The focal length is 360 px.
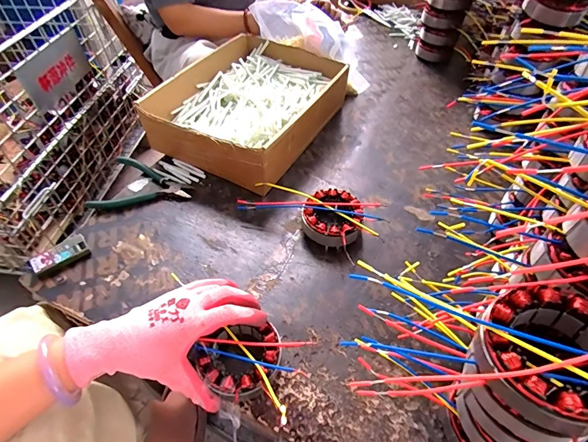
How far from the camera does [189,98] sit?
642 mm

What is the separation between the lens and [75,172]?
1.060 m

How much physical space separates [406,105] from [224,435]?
2.495 feet

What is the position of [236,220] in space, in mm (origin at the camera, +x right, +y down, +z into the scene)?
(-85, -1, 529)

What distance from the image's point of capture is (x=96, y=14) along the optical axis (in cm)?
106.2

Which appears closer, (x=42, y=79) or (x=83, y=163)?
(x=42, y=79)

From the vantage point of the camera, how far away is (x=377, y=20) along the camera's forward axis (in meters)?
1.003

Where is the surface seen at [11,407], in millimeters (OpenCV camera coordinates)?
(-238, 157, 303)

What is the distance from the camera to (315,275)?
47.3cm

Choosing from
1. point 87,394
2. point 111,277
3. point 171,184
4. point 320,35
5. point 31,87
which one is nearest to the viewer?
point 87,394

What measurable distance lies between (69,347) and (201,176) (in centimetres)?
32.7

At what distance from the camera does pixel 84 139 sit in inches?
42.37

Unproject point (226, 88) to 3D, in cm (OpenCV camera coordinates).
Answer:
(-12.4, -24.0, 65.4)

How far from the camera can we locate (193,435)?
0.677m

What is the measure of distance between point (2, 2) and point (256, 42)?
1.050 m

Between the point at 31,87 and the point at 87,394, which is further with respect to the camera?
the point at 31,87

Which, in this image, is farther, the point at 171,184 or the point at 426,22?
the point at 426,22

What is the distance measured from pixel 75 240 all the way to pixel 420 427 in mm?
477

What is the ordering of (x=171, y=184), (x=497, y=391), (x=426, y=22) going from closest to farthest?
(x=497, y=391), (x=171, y=184), (x=426, y=22)

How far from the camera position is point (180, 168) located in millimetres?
588

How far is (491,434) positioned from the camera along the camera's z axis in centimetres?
28.9

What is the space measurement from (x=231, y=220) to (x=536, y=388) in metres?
0.407

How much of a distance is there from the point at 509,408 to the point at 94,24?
4.427ft
